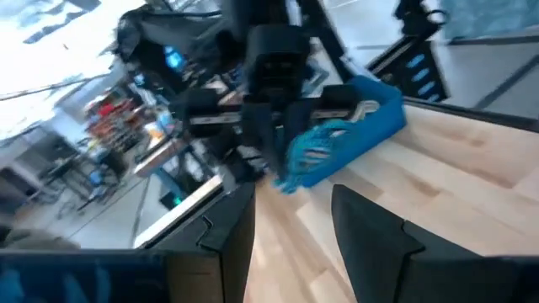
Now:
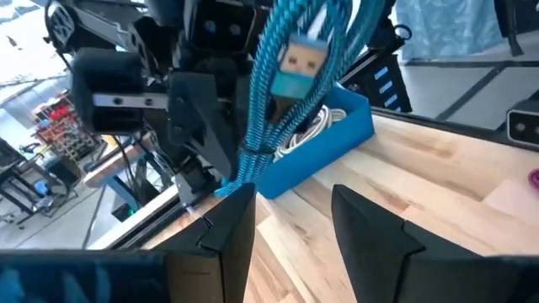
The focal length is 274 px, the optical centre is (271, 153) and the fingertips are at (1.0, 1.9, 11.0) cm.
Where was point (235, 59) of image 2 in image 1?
[287, 83]
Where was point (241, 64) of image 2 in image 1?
[292, 86]
